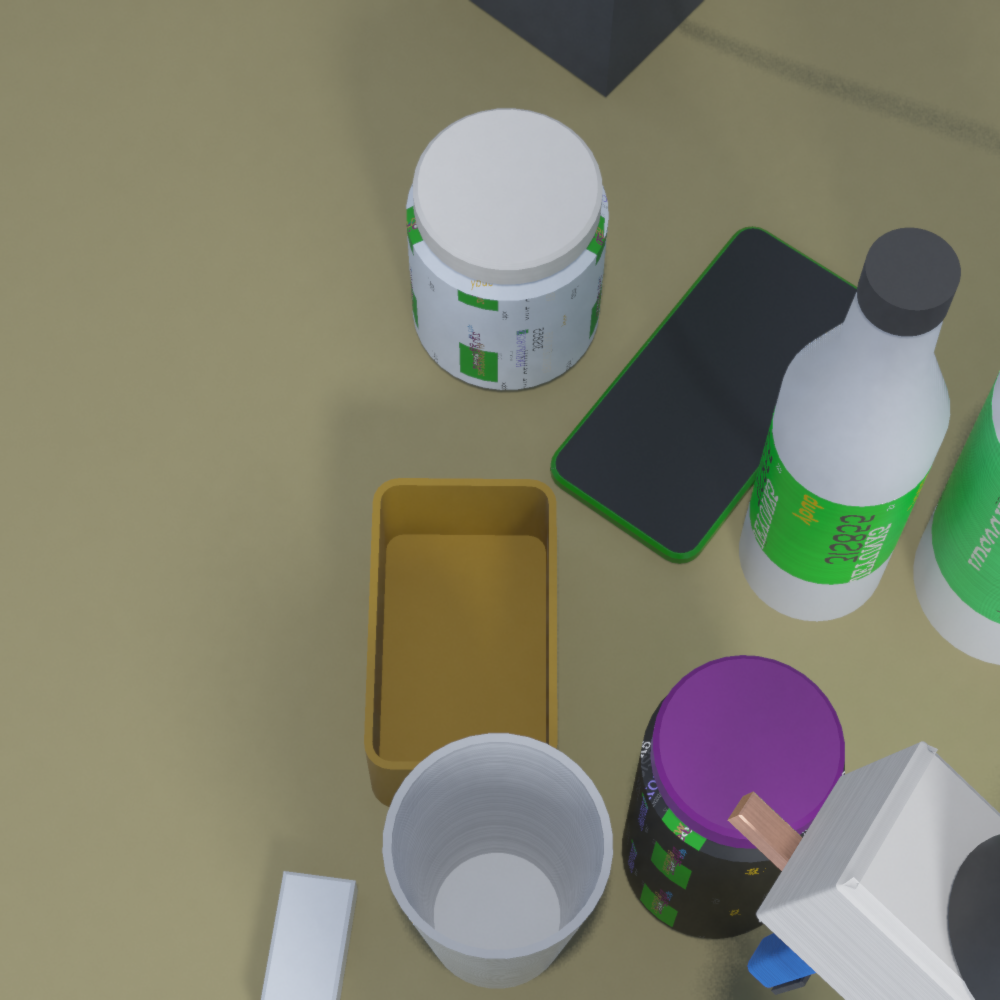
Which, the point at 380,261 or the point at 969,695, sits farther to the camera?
the point at 380,261

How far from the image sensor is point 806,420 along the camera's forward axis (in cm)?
73.4

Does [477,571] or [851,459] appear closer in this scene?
[851,459]

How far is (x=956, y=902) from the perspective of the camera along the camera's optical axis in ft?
1.627

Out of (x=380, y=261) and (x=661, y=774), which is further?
(x=380, y=261)

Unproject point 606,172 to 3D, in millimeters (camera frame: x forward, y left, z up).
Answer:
(950, -48, 147)

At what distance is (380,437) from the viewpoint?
896mm

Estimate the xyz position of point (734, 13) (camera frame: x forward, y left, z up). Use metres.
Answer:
(0.986, -0.109, 0.226)

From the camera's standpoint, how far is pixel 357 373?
908mm

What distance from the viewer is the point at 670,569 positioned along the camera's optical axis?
2.859 ft

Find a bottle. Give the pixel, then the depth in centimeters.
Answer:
(853, 436), 72.4 centimeters

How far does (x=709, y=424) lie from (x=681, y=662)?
104mm

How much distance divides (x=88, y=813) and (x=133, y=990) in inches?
2.85

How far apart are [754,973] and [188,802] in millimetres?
317

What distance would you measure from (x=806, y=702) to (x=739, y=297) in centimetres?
26.4

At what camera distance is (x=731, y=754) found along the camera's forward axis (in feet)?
2.273

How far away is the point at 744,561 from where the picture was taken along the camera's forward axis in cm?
86.3

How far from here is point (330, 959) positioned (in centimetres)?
78.7
